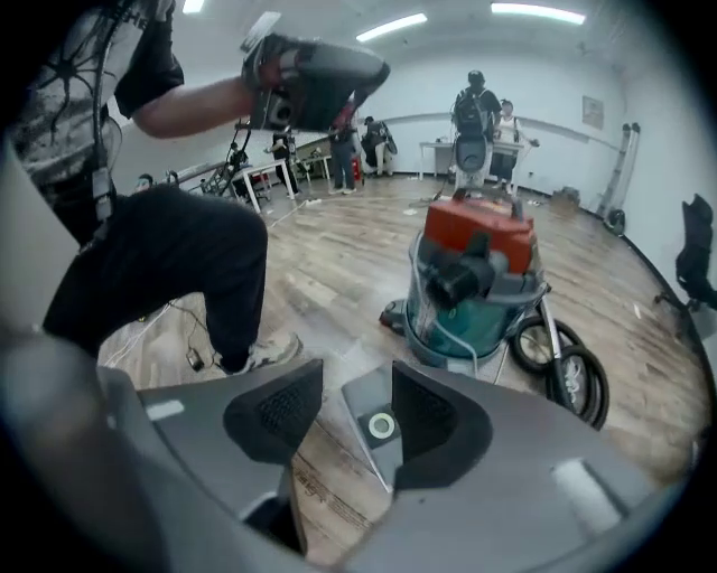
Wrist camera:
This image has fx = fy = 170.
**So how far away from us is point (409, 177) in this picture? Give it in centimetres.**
345 centimetres.

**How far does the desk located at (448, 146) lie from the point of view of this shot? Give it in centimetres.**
234 centimetres.

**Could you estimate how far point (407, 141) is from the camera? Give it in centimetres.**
329 centimetres.

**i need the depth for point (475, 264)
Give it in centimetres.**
21 centimetres.

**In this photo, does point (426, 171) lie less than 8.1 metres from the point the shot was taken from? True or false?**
True.

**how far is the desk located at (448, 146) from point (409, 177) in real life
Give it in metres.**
1.19 metres.

